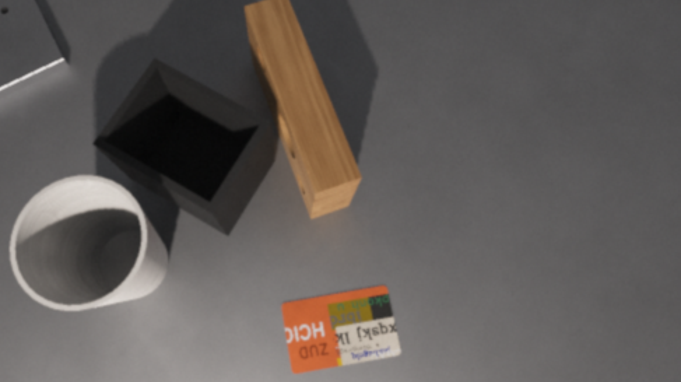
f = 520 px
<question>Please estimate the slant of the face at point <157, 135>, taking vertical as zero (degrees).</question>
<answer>1</answer>
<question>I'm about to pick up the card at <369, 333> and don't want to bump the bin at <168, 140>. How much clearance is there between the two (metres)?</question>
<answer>0.071</answer>
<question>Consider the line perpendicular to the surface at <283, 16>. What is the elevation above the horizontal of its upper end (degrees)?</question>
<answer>90</answer>
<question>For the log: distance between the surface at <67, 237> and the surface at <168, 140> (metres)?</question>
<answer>0.120</answer>
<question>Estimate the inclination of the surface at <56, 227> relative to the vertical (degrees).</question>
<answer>7</answer>
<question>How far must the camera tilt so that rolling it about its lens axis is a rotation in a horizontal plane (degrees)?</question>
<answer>16</answer>
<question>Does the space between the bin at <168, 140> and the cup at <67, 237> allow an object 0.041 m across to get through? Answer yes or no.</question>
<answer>no</answer>
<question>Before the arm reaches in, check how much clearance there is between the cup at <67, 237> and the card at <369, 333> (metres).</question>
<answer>0.097</answer>
